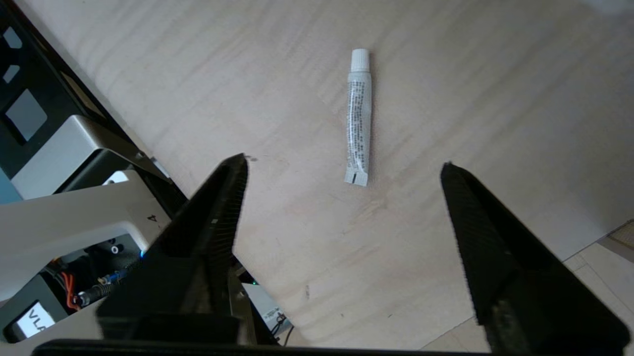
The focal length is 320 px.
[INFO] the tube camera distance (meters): 0.176
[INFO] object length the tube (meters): 0.075
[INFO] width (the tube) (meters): 0.014
